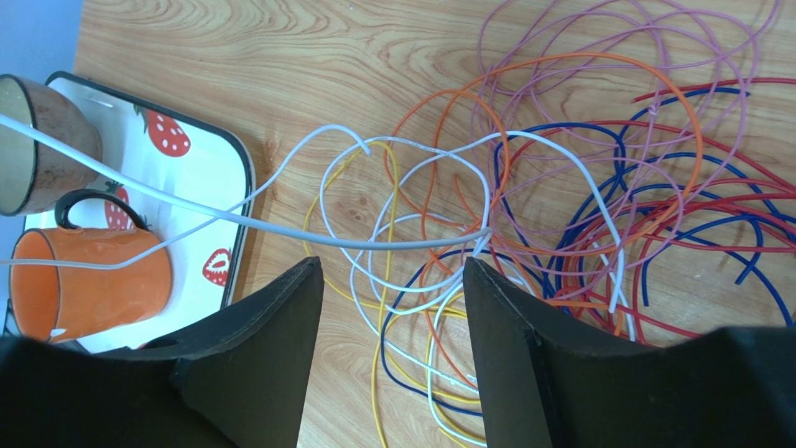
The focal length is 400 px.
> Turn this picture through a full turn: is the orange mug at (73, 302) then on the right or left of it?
left
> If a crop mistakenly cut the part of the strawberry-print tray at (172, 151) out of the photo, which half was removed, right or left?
left
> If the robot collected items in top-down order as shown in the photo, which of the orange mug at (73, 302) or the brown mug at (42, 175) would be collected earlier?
the brown mug
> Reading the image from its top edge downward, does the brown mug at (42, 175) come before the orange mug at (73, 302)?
yes
